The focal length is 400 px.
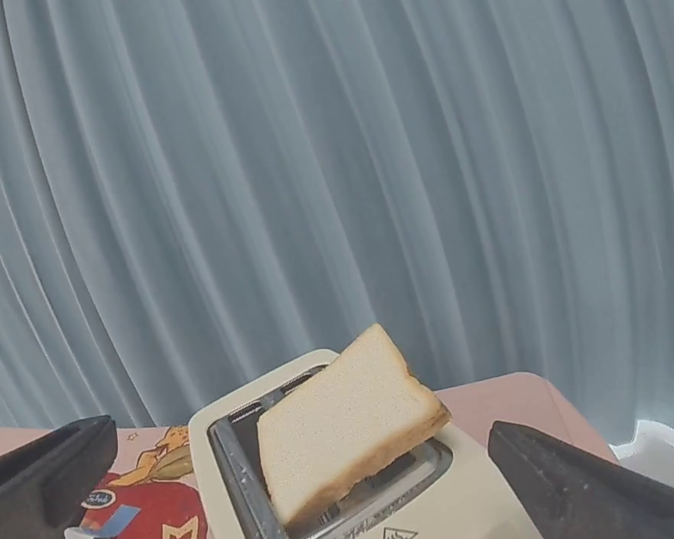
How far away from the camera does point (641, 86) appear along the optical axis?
0.707 m

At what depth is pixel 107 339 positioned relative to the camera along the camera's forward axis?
1.184m

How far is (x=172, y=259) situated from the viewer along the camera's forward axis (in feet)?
3.568

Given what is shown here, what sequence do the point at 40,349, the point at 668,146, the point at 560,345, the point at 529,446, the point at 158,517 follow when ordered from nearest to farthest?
1. the point at 529,446
2. the point at 158,517
3. the point at 668,146
4. the point at 560,345
5. the point at 40,349

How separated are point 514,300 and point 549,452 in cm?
94.9

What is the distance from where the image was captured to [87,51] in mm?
902

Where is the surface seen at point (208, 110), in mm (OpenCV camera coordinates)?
(-312, -386, 888)

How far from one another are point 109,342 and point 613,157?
151.4cm

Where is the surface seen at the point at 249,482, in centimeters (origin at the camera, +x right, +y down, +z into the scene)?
(-4.5, 11.5, 19.7)

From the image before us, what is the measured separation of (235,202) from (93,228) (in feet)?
1.616

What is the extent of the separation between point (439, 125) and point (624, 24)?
1.605 feet

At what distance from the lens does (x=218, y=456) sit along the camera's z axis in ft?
0.749

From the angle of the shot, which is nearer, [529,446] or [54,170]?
[529,446]

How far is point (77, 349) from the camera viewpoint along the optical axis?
4.070ft

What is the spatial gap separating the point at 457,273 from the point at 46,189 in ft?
4.055

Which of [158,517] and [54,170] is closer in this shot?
[158,517]

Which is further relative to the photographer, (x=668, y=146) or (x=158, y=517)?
(x=668, y=146)

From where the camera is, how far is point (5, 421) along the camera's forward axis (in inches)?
63.09

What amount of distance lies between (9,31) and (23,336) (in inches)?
46.02

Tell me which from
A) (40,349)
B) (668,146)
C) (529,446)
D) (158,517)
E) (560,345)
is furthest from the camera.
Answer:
(40,349)

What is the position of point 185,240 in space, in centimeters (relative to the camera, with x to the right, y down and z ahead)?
(-41.0, -7.5, 102.8)

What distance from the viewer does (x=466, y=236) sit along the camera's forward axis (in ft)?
2.985

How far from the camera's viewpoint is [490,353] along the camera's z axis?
99.8 centimetres
